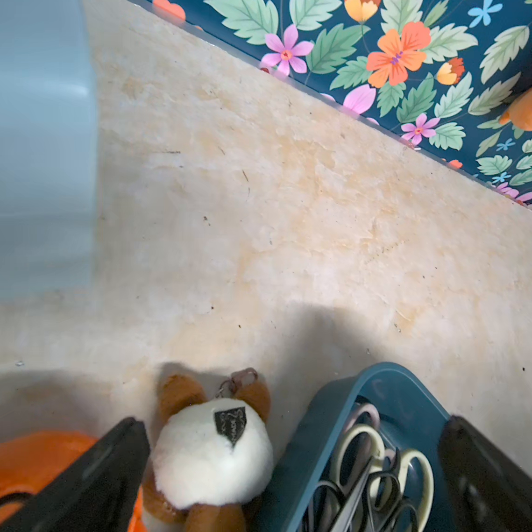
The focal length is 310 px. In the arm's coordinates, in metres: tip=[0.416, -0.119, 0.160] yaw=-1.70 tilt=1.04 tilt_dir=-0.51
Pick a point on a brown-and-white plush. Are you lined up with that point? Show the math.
Brown-and-white plush: at (212, 450)
Where the gripper would land if it went straight down: (195, 426)
Offset right in the image ≈ 0.009 m
Offset up in the image ≈ -0.011 m
Image right, in the arm's axes = (cos(yaw), sin(yaw)) = (cos(-1.70), sin(-1.70)) = (-0.129, -0.992)
Image up, in the arm's axes = (-sin(yaw), cos(yaw)) = (0.992, -0.129)
Move = offset right × image right + offset up × image up = 0.009 × (-0.129, -0.992) + (-0.011) × (0.992, -0.129) = (-0.012, -0.008) m
New position = tip + move = (0.416, -0.119) + (-0.012, -0.008) = (0.404, -0.127) m
Distance to move = √((-0.012)² + (-0.008)²) = 0.014 m
Lined up (within 0.02 m)? 0.014 < 0.02, so yes
